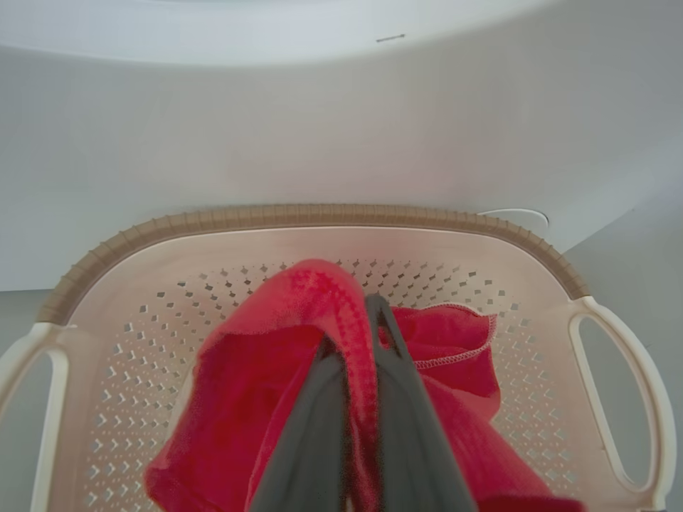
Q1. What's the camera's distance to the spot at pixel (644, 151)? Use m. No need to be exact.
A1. 0.18

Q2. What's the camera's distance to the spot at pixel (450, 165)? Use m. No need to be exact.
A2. 0.18

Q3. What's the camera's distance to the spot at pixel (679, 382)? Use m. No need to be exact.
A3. 0.36

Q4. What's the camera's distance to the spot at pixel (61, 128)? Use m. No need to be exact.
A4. 0.13

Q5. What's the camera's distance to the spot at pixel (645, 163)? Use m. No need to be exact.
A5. 0.19

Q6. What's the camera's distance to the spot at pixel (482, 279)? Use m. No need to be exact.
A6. 0.22

